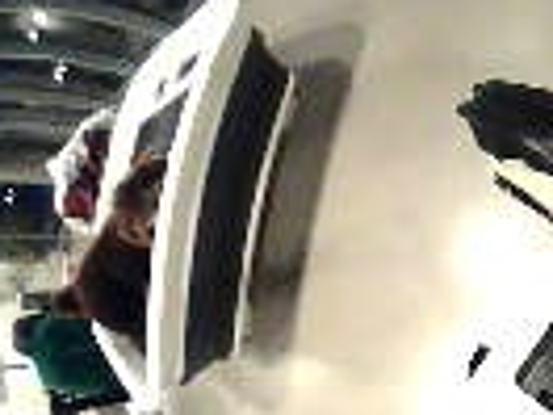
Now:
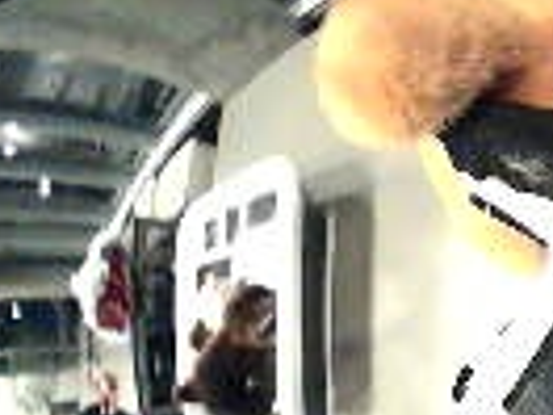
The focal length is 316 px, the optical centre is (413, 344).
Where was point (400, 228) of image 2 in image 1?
[379, 103]
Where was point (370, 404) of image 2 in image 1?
[289, 345]
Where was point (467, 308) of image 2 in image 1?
[448, 228]
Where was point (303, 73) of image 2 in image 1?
out of view
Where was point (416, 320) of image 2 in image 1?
[370, 236]
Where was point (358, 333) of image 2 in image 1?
[291, 243]
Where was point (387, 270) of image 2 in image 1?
[347, 158]
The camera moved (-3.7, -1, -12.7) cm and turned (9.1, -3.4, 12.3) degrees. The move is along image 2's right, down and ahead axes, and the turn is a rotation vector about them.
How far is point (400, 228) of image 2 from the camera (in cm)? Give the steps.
In image 1: (379, 103)
Lens distortion: too large to triangulate
Depth ≈ 38.6 cm
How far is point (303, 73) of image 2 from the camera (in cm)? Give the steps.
In image 1: out of view, so can't triangulate
Depth ≈ 46.5 cm
